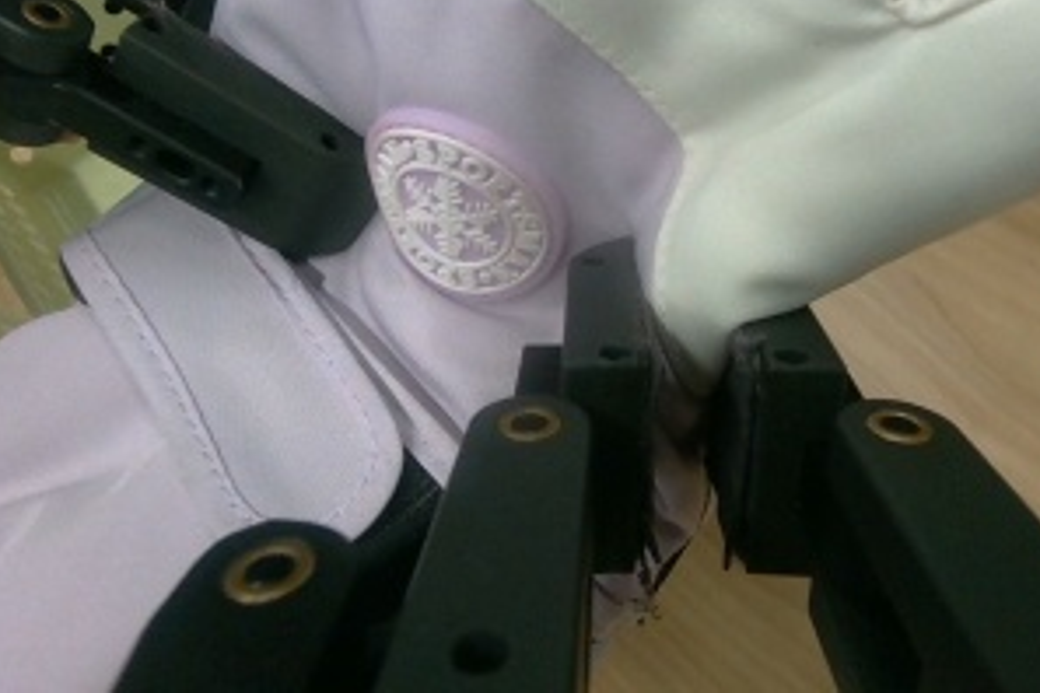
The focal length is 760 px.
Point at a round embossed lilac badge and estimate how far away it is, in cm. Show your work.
Location: (467, 211)
Opposite edges: (375, 125), (531, 281)
Apparent size = sqrt((531 - 375)^2 + (281 - 125)^2) = 221 px
Real size: about 2.8 cm
Distance = focal length * real size / apparent size = 760 * 2.8 / 221 = 9.6 cm
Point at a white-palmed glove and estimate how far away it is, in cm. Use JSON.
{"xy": [758, 61], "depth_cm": 7.9}
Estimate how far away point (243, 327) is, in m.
0.112
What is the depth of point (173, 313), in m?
0.113
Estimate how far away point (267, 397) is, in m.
0.104
